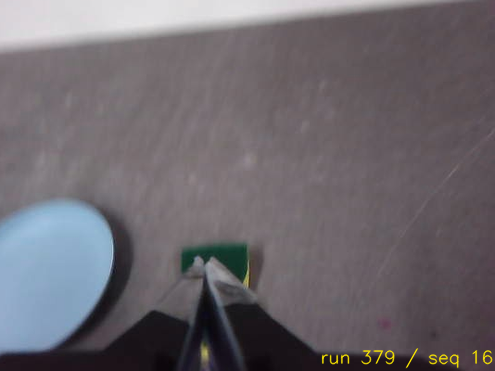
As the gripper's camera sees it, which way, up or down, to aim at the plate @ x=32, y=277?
down
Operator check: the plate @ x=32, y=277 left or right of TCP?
left
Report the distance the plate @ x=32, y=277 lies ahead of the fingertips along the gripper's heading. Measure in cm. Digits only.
30
